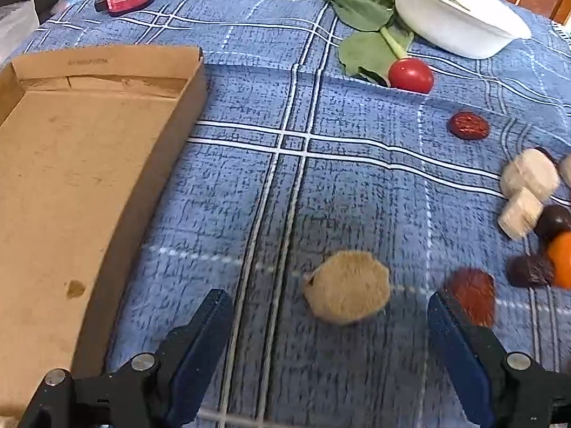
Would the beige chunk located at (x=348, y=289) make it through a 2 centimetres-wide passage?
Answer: no
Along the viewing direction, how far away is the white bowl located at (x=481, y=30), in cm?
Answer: 23.0 centimetres
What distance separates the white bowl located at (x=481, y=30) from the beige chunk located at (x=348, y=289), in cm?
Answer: 23.8 centimetres
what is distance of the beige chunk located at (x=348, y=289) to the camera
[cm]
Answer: 12.8 centimetres
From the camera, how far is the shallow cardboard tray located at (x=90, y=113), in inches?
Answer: 7.1 inches
